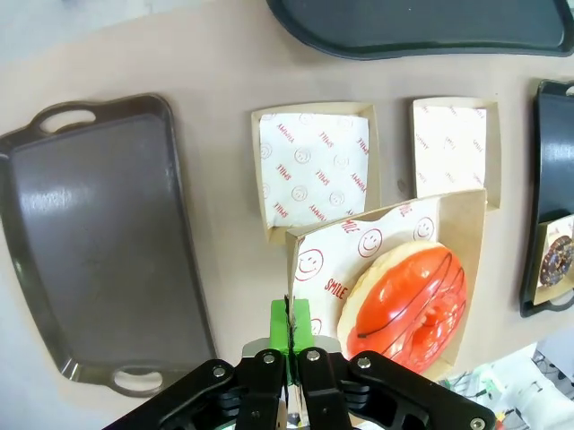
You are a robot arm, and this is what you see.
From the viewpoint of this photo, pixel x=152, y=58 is 32 centimeters away.
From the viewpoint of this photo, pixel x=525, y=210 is 40 centimeters away.
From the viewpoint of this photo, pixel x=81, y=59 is 31 centimeters away.
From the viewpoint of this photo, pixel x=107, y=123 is 33 centimeters away.
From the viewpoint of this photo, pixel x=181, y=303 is 39 centimeters away.
